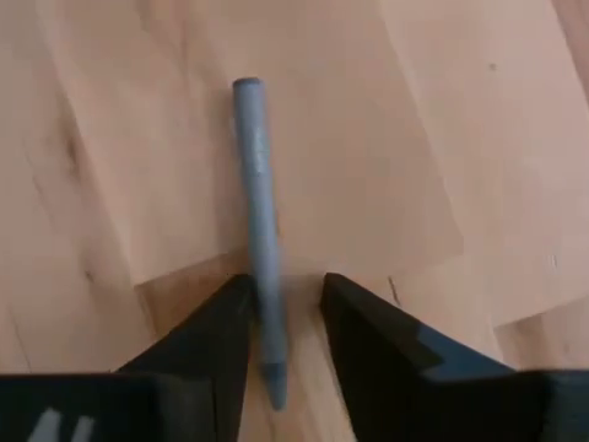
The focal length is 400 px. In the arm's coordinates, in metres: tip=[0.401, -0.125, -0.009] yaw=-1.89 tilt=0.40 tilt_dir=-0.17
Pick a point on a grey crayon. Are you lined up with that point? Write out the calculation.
Grey crayon: at (258, 233)
Spot straight below the gripper: (294, 288)
Error right in the image ≈ -0.010 m
Error up in the image ≈ 0.016 m
Image right, in the arm's axes = (cos(yaw), sin(yaw)) = (cos(-1.89), sin(-1.89)) = (-0.314, -0.949)
Image up, in the arm's axes = (-sin(yaw), cos(yaw)) = (0.949, -0.314)
Move = error right * image right + error up * image up = -0.010 * (-0.314, -0.949) + 0.016 * (0.949, -0.314) = (0.018, 0.004) m
New position = tip + move = (0.401, -0.125) + (0.018, 0.004) = (0.419, -0.121) m
Distance to move = sqrt(0.018^2 + 0.004^2) = 0.018 m
Lined up (within 0.02 m)? 0.018 < 0.02, so yes
